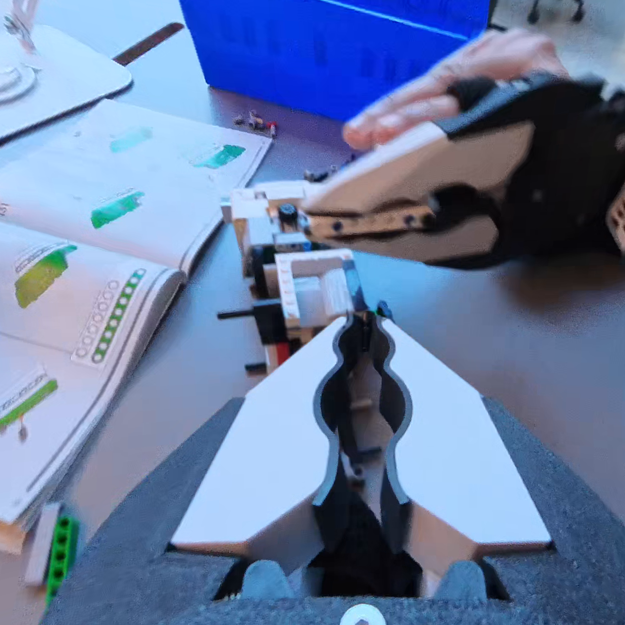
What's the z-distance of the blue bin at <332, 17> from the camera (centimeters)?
37.7 cm
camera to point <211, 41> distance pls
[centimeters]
44.3 cm
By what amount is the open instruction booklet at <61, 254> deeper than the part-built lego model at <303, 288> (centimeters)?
6.1 cm
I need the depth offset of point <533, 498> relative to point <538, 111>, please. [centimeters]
-9.5 cm
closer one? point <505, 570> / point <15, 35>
point <505, 570>
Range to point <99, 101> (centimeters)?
46.1 cm
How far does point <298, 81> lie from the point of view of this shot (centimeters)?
43.9 cm
